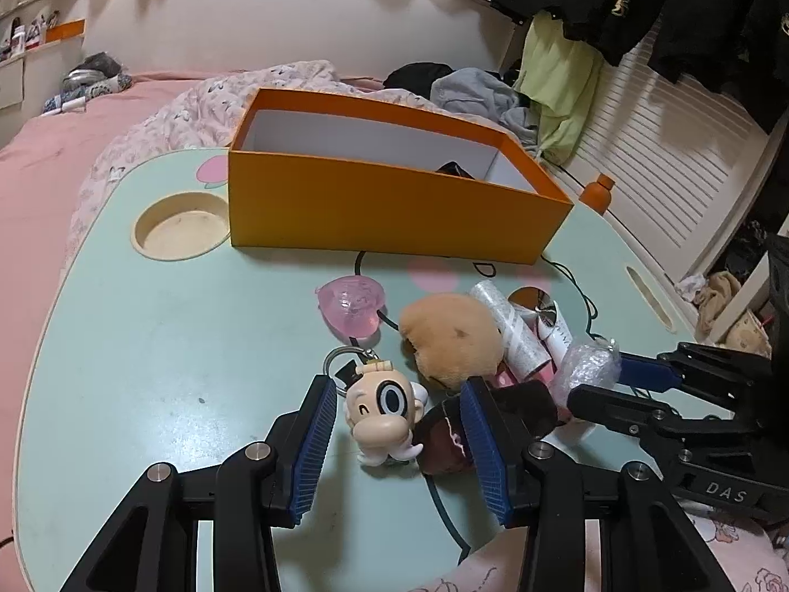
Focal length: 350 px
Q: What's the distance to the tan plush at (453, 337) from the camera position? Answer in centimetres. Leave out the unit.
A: 15.9
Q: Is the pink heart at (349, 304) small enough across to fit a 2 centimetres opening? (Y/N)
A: N
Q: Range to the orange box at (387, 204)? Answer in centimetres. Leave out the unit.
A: 19.9
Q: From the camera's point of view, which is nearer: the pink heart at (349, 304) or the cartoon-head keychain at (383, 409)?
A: cartoon-head keychain
